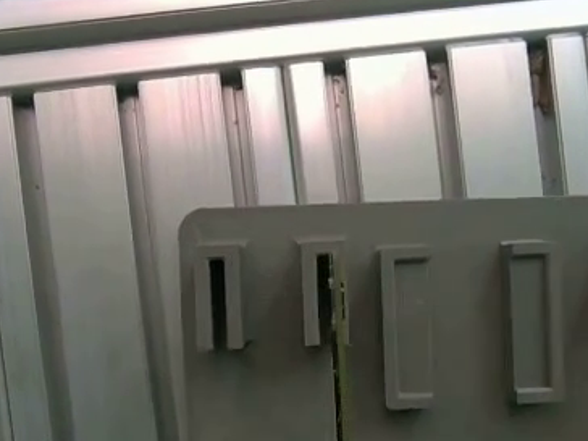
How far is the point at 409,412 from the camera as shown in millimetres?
232

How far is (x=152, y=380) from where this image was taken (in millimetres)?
241

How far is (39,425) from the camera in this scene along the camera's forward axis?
9.39 inches

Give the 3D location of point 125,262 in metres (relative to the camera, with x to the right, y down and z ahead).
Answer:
(-0.064, 0.016, 0.244)

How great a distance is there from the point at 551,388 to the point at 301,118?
0.14 meters

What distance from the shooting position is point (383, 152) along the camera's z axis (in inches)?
9.74

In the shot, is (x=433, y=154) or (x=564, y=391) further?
(x=433, y=154)

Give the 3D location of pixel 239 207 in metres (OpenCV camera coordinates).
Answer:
(-0.020, -0.004, 0.240)

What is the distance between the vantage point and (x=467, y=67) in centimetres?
25.0

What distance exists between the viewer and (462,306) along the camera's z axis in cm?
23.4

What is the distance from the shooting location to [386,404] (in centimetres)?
22.1

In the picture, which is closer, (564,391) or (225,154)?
(564,391)

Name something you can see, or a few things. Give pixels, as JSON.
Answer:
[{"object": "ram", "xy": [338, 396]}]

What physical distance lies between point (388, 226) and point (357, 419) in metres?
0.07

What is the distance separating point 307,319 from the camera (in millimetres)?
221

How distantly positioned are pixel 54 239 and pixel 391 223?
0.13m
